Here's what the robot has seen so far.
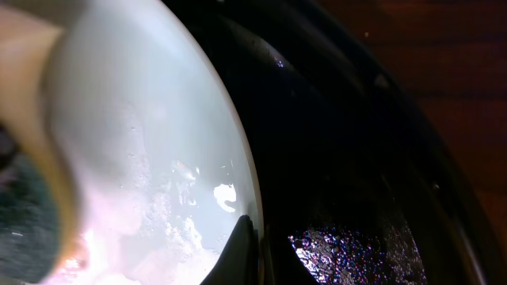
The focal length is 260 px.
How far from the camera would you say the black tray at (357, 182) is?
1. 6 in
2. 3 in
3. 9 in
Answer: 2
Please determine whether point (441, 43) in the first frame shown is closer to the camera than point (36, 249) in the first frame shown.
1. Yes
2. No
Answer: 1
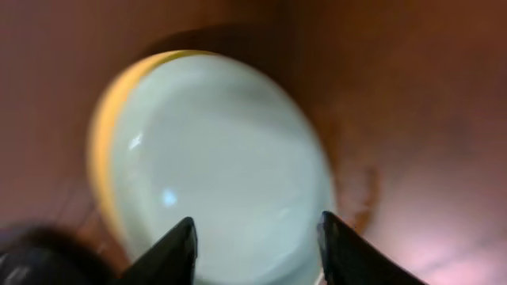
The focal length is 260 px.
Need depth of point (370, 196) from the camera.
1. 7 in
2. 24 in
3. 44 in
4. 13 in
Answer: 1
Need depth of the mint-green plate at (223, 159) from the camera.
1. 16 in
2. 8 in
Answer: 2
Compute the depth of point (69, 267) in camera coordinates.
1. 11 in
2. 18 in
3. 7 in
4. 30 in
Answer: 1
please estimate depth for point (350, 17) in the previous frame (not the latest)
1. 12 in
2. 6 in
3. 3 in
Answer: 3
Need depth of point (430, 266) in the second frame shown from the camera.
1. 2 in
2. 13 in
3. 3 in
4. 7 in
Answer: 4
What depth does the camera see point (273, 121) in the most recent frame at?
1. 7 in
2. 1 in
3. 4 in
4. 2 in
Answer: 1
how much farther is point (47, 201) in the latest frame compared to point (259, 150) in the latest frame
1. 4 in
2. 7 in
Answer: 1
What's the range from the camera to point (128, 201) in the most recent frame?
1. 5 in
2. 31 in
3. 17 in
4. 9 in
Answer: 4
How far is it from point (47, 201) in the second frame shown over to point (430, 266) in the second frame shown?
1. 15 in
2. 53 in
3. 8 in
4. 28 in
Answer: 1
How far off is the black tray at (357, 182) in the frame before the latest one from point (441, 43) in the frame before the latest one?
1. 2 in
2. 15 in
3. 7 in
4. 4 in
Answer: 1
